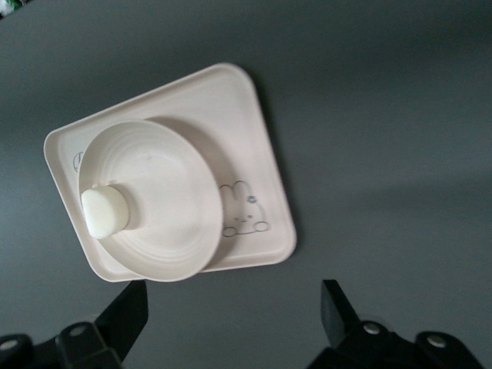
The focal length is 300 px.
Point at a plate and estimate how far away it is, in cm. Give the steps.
Pixel: (170, 238)
Edges: (118, 123), (186, 277)
Span in the image = √((186 − 118)² + (277 − 123)²) = 168 px
Physical span ≈ 19.7 cm
Distance from the camera = focal length × physical span ÷ span in the image = 300 × 19.7 ÷ 168 = 35.2 cm
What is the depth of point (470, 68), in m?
0.242
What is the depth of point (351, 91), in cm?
27.3
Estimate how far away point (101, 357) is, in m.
0.084
